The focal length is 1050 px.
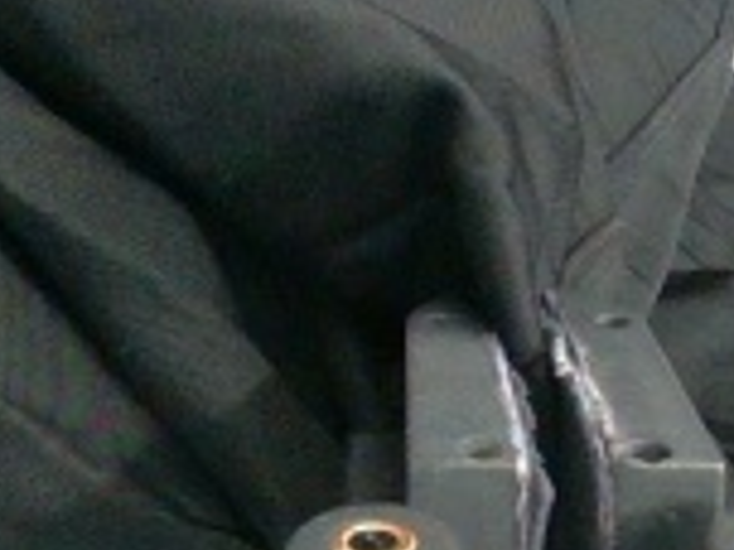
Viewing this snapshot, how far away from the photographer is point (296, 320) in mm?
123

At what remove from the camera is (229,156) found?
11.8cm

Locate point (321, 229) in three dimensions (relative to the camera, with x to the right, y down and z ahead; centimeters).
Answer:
(-0.5, -0.5, 12.2)

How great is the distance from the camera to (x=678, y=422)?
8.5 cm

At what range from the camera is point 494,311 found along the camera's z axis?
0.374ft

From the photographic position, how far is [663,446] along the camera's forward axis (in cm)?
8.1

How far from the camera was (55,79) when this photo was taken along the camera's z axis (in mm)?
112

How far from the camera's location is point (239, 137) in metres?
0.118

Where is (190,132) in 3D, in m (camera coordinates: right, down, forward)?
(-0.019, -0.015, 0.117)

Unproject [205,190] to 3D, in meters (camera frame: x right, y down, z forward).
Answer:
(-0.018, -0.009, 0.119)

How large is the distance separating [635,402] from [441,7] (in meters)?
0.109

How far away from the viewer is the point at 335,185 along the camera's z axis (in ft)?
0.394

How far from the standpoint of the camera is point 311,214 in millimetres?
122
